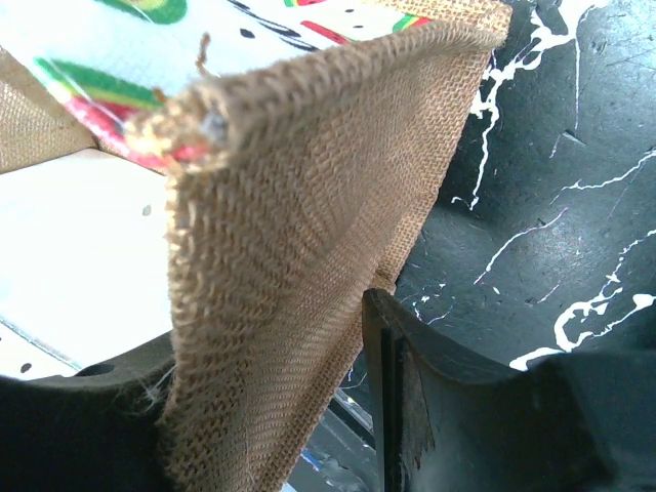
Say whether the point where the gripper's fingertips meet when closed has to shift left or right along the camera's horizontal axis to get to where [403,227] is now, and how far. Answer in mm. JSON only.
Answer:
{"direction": "right", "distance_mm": 42}

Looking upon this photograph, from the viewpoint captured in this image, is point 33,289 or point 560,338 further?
point 560,338

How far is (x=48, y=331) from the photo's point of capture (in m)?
0.157

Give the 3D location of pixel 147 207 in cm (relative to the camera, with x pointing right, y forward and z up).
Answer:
(-10.0, 22.1, 2.3)

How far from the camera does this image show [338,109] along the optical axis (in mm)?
71

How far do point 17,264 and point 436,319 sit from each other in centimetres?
20.0

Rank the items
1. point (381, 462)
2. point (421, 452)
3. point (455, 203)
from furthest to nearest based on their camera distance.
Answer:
1. point (455, 203)
2. point (381, 462)
3. point (421, 452)

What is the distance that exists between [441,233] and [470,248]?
0.051ft

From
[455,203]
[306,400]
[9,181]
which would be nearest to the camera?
[306,400]

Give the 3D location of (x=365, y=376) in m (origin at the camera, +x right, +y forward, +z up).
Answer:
(0.024, 0.261, -0.082)

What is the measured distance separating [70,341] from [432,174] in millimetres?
160

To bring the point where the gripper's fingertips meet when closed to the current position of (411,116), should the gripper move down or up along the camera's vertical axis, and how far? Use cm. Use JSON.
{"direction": "up", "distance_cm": 5.8}

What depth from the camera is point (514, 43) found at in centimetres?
14.8

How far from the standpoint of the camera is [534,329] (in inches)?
7.66

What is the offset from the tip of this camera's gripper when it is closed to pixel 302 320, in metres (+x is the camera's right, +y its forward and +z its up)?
(0.001, -0.036, -0.003)

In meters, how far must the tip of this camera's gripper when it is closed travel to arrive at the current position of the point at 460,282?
0.090

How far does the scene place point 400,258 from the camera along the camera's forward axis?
0.639 ft

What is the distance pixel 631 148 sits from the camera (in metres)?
0.146

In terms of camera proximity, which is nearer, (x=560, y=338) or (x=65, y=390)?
(x=65, y=390)

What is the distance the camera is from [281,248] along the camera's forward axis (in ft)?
0.257

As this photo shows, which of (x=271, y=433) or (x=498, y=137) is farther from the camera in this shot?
(x=498, y=137)

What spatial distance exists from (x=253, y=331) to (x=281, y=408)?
0.163 feet

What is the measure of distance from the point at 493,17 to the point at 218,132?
138mm

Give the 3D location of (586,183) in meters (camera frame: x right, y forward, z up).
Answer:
(0.102, 0.157, 0.026)

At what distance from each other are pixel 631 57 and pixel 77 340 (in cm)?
22.5

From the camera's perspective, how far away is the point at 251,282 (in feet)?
0.238

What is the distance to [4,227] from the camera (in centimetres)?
18.5
